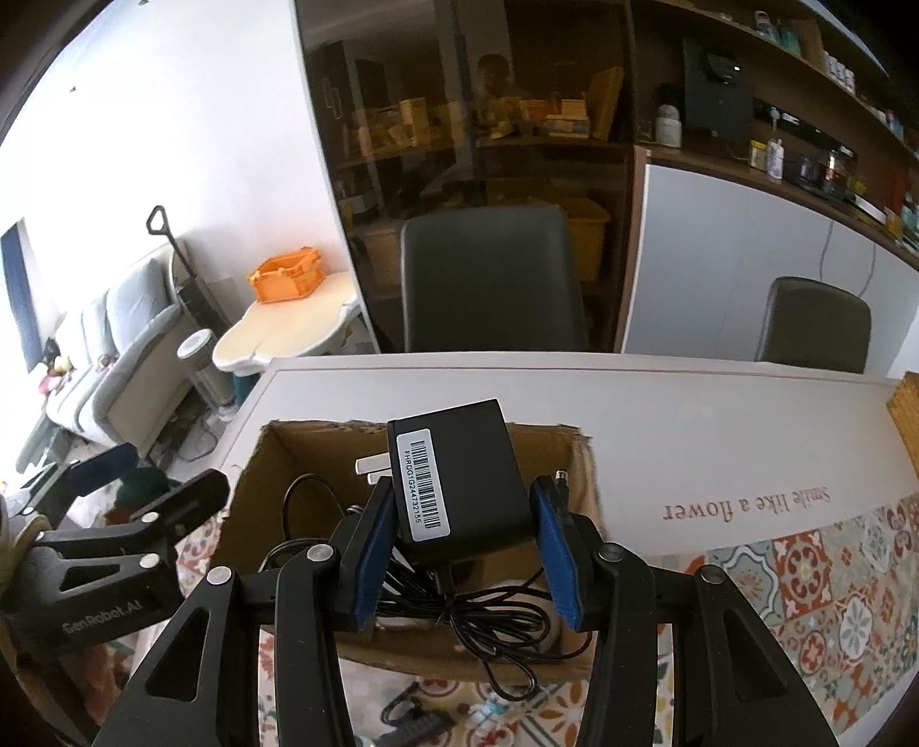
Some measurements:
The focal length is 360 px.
The brown cardboard box at (288, 450): which way does the black power adapter have to move to get there, right or left?
Answer:
left
With the gripper camera view in mind, would the black power adapter be narrower than 0.02 m?
Answer:
No
To be at the brown cardboard box at (288, 450), must the black power adapter go farther from the camera or closer to it?
Answer:
farther
